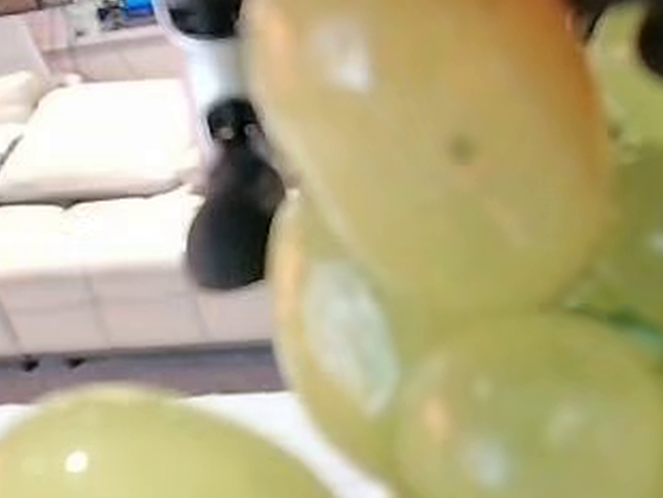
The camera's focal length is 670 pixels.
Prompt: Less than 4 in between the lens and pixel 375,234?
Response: Yes.

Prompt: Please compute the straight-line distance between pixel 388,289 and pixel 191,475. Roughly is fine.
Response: Approx. 1 in.

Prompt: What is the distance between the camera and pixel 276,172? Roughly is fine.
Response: Approx. 5 in.

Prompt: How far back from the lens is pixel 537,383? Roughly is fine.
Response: Approx. 2 in.

